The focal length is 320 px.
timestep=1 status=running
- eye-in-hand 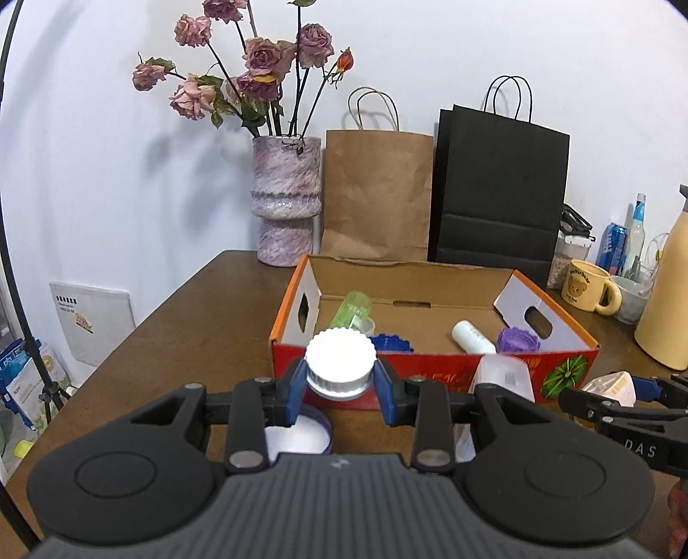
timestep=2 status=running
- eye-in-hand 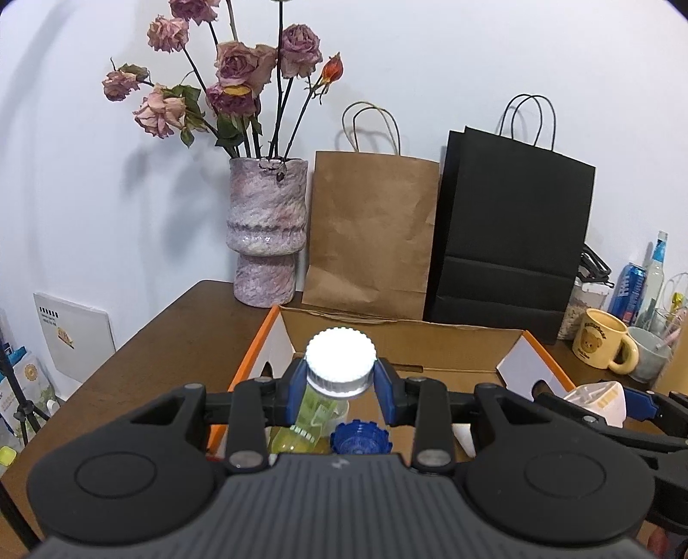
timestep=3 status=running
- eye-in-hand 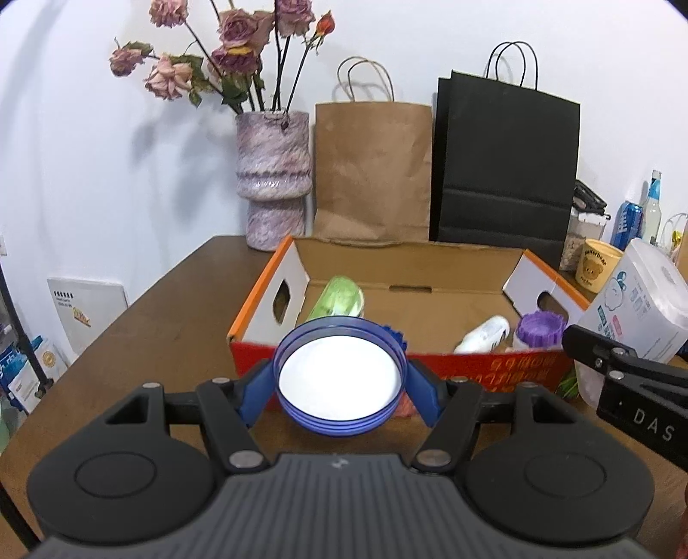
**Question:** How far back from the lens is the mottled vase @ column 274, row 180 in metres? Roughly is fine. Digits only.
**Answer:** 0.48

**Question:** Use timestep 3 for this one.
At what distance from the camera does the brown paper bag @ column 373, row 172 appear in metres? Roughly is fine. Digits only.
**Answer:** 0.52

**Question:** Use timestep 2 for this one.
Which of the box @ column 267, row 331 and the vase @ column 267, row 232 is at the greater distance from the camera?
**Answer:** vase

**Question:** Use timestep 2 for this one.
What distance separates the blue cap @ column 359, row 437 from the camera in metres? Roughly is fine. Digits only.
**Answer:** 0.26

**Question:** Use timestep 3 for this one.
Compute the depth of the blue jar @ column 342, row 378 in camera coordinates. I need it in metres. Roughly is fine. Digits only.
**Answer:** 0.15

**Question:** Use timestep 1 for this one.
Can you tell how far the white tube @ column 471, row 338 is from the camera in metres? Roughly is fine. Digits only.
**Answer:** 0.35

